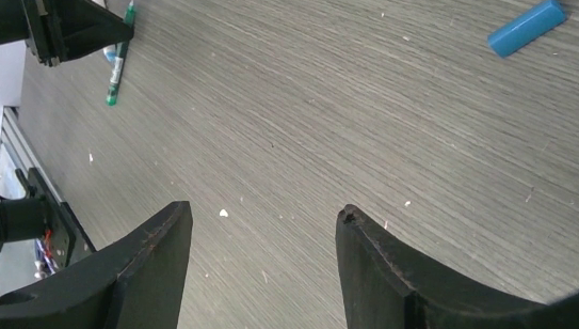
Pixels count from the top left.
Report the depth value at the spot at 116,317. Use a full sentence.
Along the camera's viewing axis, the spot at 116,317 is 7.9 centimeters out.
Report the depth value at the spot at 371,327. Use a full sentence.
Along the camera's viewing axis, the spot at 371,327 is 9.9 centimeters out.
Report the depth value at the spot at 239,172. Use a full sentence.
Along the camera's viewing axis, the spot at 239,172 is 36.5 centimeters out.
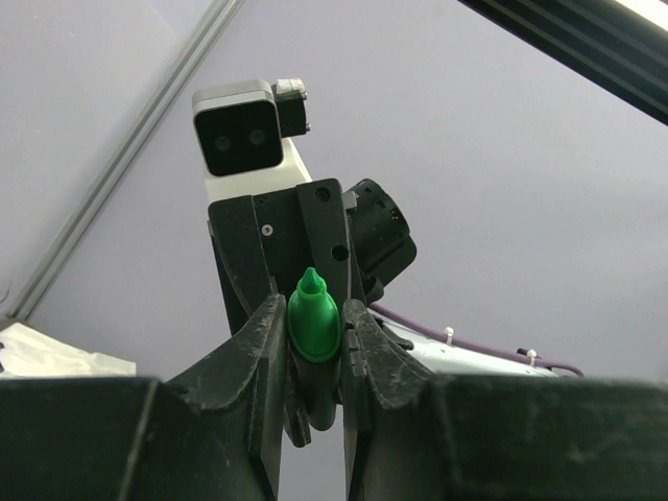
Report the depth value at the spot at 484,104. Use a full sentence.
Along the camera's viewing axis, the spot at 484,104 is 79.7 centimeters out.
Report the depth value at the spot at 48,170. Use a full sentence.
Along the camera's viewing axis, the spot at 48,170 is 69.2 centimeters out.
Report the depth value at the spot at 409,200. Use a full sentence.
Along the camera's viewing axis, the spot at 409,200 is 80.0 centimeters out.
